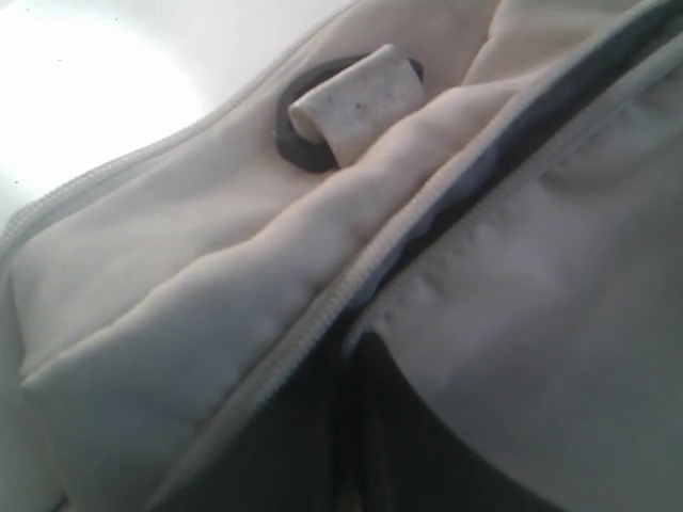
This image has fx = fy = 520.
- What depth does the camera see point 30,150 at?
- It's 42.5 cm away.
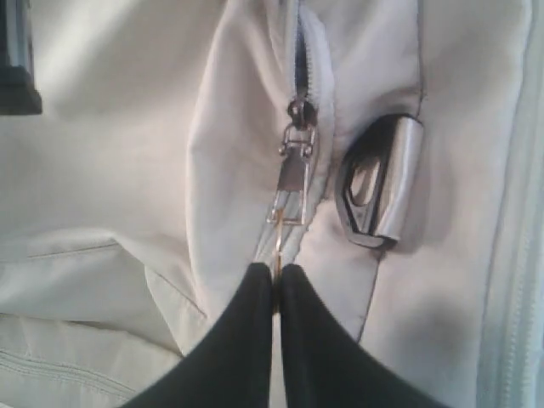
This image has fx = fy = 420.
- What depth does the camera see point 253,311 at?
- It's 8.9 cm away.
